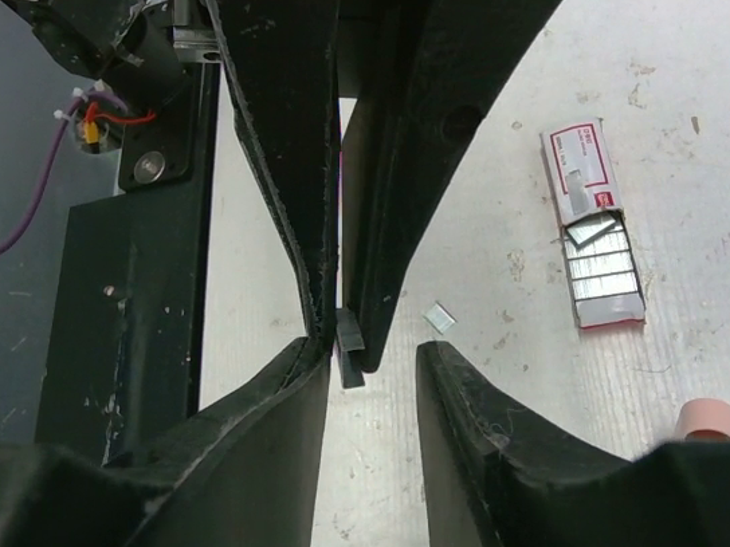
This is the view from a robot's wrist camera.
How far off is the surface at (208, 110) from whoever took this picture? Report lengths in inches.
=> Around 19.7 inches.
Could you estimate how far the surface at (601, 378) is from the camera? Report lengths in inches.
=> About 12.7 inches from the camera.
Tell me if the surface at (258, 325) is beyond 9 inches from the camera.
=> yes
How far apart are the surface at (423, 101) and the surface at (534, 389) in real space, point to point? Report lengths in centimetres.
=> ~26.2 centimetres
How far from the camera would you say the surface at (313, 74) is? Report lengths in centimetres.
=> 10.1 centimetres, roughly.
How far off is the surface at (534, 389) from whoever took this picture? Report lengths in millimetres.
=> About 334 millimetres from the camera.
